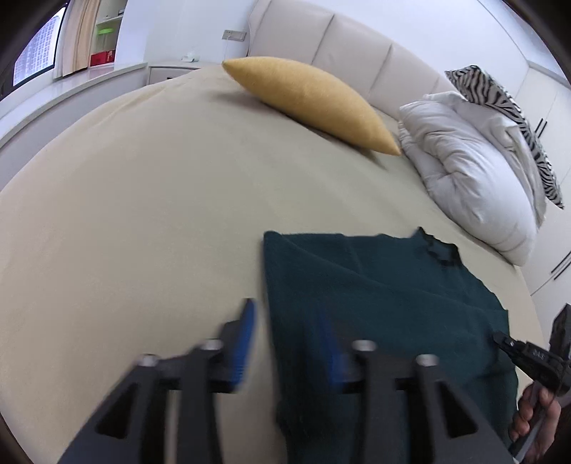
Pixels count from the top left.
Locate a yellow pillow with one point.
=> (310, 103)
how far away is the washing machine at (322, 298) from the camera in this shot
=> No washing machine in view, so I can't say.
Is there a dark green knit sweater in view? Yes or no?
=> Yes
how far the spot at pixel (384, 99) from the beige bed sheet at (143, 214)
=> 157.3 centimetres
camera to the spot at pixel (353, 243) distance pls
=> 21.0 centimetres
